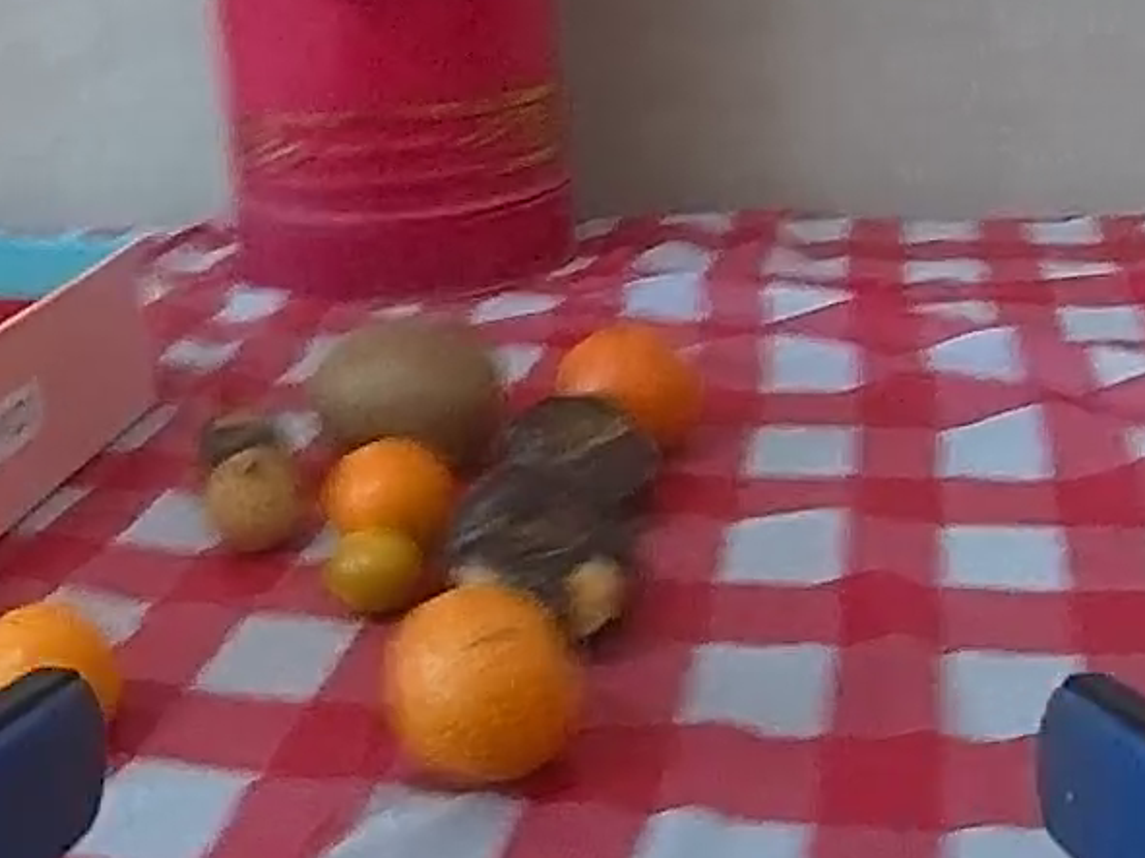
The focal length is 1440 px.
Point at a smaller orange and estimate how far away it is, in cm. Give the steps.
Pixel: (638, 370)
Edge pixels: (577, 342), (698, 412)
Apparent size = sqrt((698 - 577)^2 + (412 - 342)^2) = 140 px
True size: about 4.0 cm
Depth = focal length * true size / apparent size = 1440 * 4.0 / 140 = 41.1 cm
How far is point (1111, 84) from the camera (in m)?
0.632
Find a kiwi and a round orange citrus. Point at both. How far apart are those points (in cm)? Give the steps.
Kiwi: pixel (392, 380), depth: about 40.4 cm
Round orange citrus: pixel (477, 669), depth: about 26.0 cm
Offset in the image plane: about 6.0 cm
Depth offset = 40.4 - 26.0 = 14.4 cm
Distance = sqrt(offset in the image plane^2 + depth offset^2) = sqrt(6.0^2 + 14.4^2) = 15.6 cm
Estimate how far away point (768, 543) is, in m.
0.361
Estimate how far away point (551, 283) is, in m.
0.571
